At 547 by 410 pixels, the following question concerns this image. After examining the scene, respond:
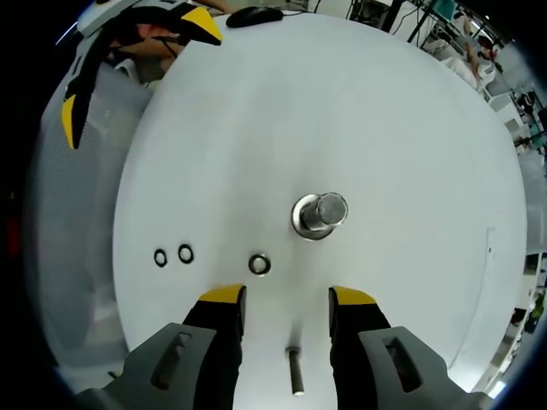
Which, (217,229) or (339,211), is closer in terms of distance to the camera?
(339,211)

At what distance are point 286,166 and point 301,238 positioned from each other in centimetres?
6.5

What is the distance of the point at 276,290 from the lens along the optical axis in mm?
146

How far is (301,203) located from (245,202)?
49 mm

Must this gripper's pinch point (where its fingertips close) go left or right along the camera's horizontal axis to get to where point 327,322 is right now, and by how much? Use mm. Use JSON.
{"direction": "right", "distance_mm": 41}

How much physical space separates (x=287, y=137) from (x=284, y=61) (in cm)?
12.7

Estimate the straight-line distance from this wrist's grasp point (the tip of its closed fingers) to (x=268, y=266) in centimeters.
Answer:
2.9

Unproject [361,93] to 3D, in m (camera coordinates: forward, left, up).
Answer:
(0.174, -0.101, 0.141)

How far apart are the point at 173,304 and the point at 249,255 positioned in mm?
101

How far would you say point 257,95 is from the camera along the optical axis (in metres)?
0.173

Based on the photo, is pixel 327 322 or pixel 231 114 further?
pixel 231 114

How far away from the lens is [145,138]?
17.0cm

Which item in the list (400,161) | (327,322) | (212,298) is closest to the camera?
(212,298)

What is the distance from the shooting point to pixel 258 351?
137 millimetres

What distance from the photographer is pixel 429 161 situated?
16.2cm

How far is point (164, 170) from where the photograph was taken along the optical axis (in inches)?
6.40

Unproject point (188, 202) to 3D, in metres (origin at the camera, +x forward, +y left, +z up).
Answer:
(0.157, 0.086, 0.005)

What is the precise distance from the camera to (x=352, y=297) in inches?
3.28

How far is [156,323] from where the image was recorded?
140 millimetres

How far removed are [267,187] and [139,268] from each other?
6.60 inches

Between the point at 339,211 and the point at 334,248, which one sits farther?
the point at 334,248

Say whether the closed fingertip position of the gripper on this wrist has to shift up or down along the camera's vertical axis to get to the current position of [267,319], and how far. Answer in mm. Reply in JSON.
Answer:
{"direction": "down", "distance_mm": 38}

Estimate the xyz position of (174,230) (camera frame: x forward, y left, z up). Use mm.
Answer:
(154, 101, -21)

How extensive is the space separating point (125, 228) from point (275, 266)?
0.591ft

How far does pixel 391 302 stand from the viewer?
0.142m

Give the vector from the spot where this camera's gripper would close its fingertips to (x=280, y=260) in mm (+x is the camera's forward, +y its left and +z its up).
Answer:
(24, 3, 18)

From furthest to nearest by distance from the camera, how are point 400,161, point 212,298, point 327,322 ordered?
point 400,161 → point 327,322 → point 212,298
